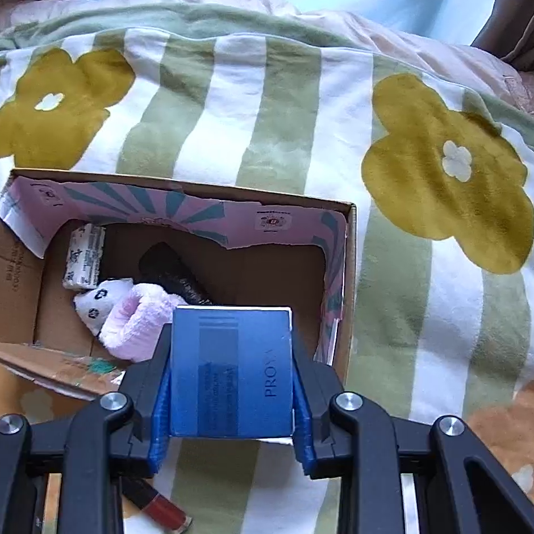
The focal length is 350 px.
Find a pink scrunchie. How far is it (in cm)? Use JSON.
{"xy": [130, 334], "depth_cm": 25.9}
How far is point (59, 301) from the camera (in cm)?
32.7
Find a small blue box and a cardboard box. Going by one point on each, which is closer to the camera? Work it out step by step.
Small blue box: pixel (231, 357), depth ≈ 8.8 cm
Cardboard box: pixel (253, 246), depth ≈ 33.6 cm
Depths: 8.8 < 33.6
Answer: small blue box
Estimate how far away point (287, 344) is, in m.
0.09
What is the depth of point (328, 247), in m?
0.31
